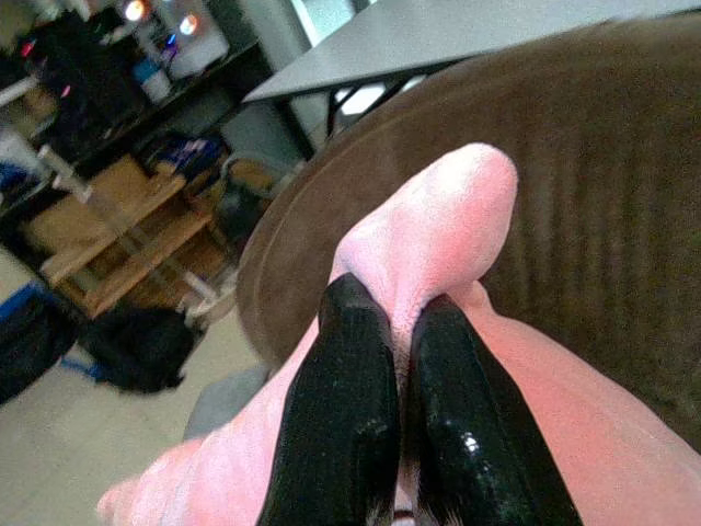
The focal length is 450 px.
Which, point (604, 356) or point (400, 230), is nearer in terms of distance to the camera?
point (400, 230)

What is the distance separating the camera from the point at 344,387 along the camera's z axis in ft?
0.209

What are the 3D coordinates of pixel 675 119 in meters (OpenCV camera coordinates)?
(0.284, -0.121, 0.385)

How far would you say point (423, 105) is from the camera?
582mm

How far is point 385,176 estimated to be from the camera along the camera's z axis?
0.606 m

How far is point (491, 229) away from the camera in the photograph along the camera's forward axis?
0.296 feet

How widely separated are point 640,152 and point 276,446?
461 millimetres

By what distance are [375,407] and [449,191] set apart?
0.046 m

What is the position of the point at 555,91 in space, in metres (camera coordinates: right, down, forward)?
(0.216, -0.176, 0.464)

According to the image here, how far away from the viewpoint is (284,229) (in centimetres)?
63.9

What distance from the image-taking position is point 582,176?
1.479 ft

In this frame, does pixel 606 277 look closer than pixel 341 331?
No

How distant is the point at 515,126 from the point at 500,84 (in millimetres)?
59

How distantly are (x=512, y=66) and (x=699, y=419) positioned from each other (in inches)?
16.74

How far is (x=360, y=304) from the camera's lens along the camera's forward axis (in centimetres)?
7.9

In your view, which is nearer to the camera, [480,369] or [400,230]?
[480,369]

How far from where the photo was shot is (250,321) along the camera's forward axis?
656 millimetres

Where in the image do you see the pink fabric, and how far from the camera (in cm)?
(438, 219), 8.5 cm
